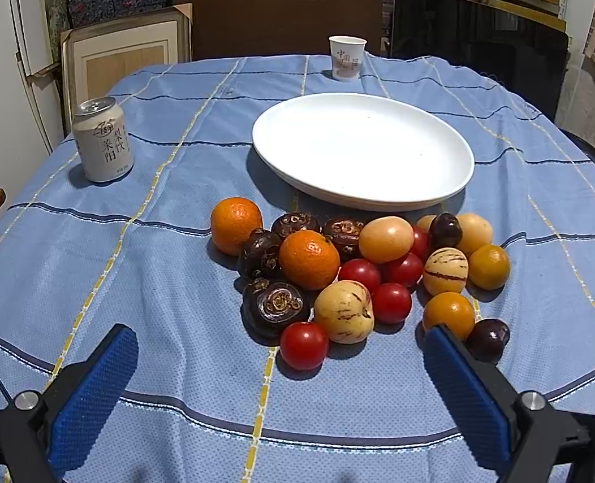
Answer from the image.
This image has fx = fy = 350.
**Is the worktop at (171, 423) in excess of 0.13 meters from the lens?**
yes

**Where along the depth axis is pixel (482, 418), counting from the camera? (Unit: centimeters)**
Pixel (482, 418) sits about 6.9 centimeters away.

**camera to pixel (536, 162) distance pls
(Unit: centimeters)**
It's about 42.8 centimeters away.

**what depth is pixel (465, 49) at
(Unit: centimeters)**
It's 124.0 centimeters away.

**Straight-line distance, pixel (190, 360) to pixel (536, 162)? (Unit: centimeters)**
The distance is about 52.2 centimeters.

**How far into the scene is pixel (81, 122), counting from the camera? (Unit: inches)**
I'd estimate 12.2 inches.

